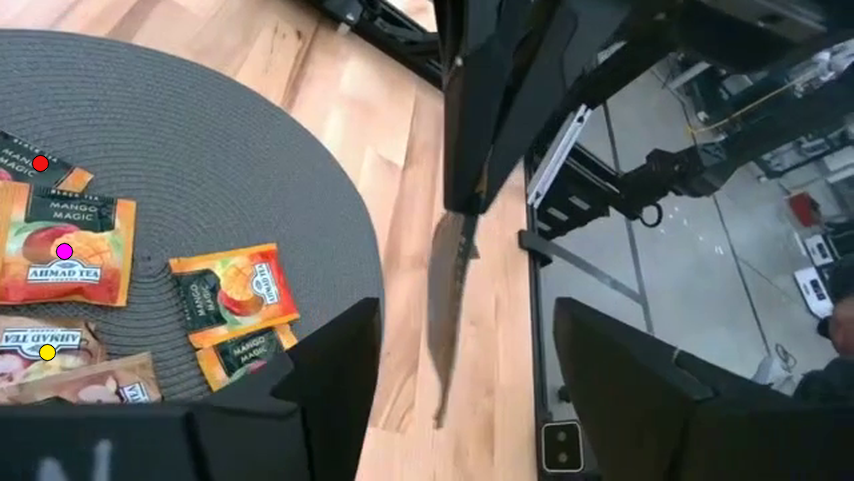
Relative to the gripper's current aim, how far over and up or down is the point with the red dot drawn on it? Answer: 25.8 centimetres left, then 1.1 centimetres up
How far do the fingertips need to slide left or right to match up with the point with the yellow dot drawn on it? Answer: 21.7 centimetres left
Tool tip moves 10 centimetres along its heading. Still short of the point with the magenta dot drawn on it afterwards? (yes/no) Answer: yes
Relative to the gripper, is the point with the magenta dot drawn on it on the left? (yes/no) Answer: yes
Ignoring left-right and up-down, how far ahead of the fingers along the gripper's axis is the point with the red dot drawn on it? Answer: 17.4 centimetres
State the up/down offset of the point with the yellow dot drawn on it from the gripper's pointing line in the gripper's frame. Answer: 7.8 centimetres down
